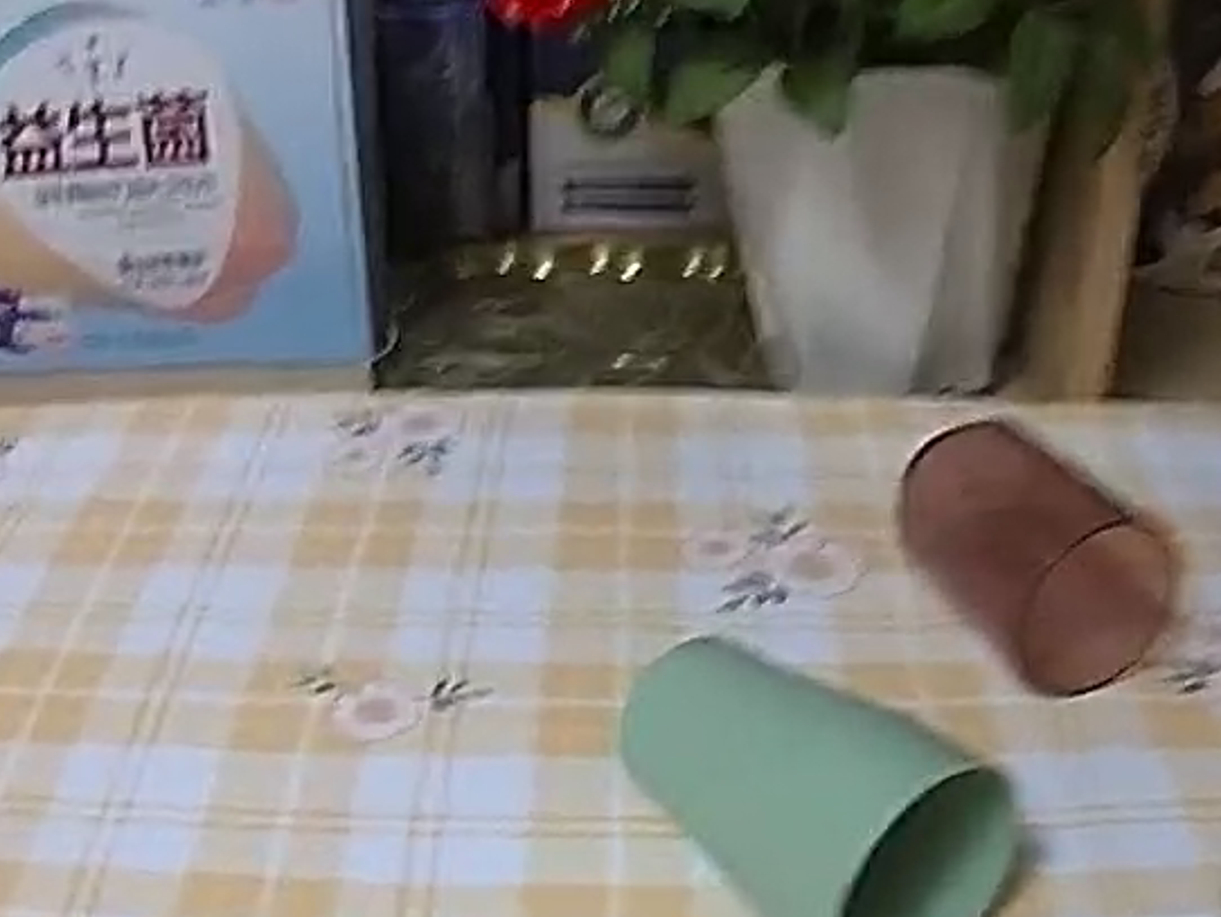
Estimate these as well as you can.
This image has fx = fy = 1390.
If motion from the green cup @ (823,816)'s position to the brown translucent cup @ (1037,557)'s position continued one more equal step, would it end up to the left or right of the brown translucent cup @ (1037,557)?
right
From the camera's view, to catch the brown translucent cup @ (1037,557) before it topples sideways into the green cup @ (823,816), put the support on its right or left side?
left
